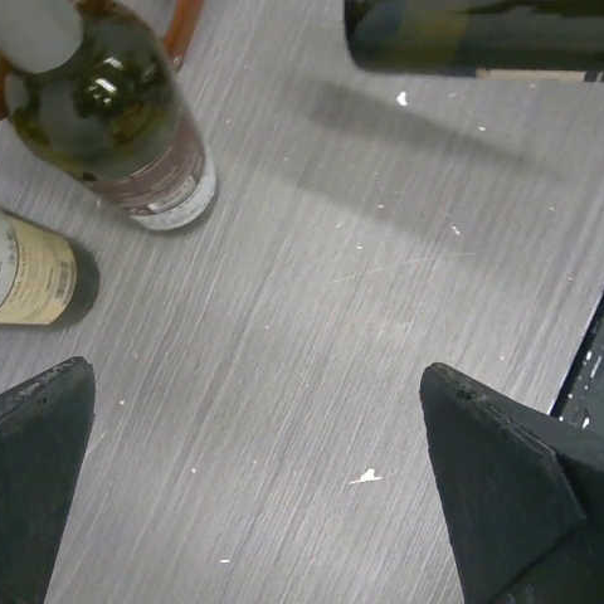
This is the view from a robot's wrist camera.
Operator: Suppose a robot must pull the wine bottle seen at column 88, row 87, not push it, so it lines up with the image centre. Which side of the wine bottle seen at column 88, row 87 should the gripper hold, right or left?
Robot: Right.
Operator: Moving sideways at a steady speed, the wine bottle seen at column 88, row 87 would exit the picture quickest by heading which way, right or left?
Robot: Left.
